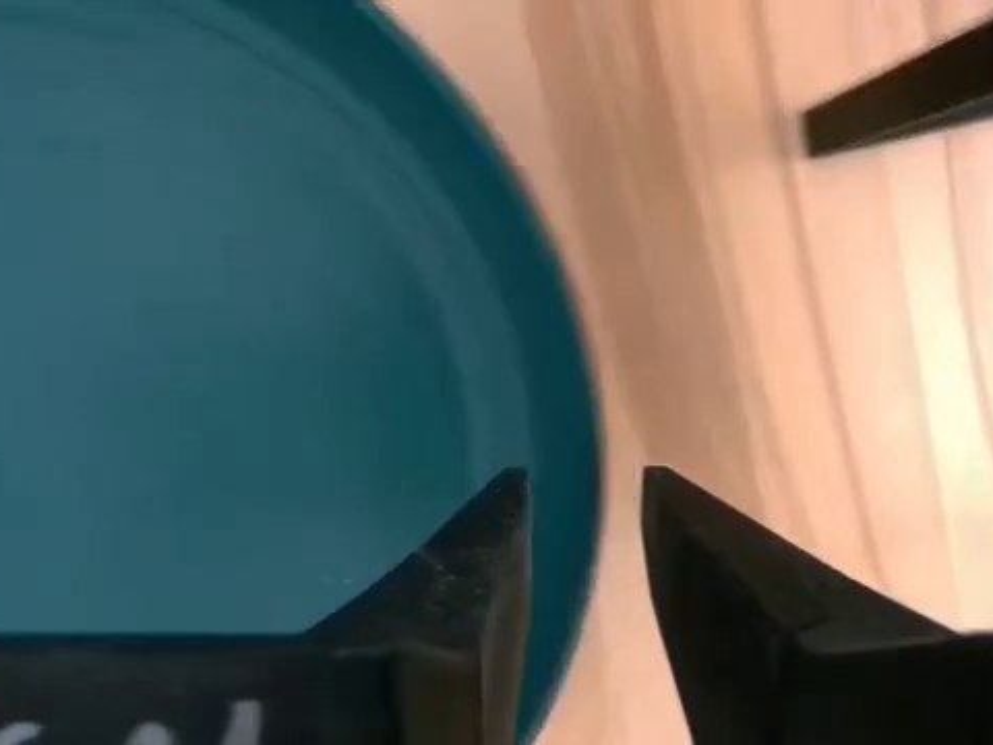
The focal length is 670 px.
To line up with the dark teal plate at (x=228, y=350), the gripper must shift left.
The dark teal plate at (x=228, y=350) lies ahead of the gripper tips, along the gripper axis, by 4 centimeters.
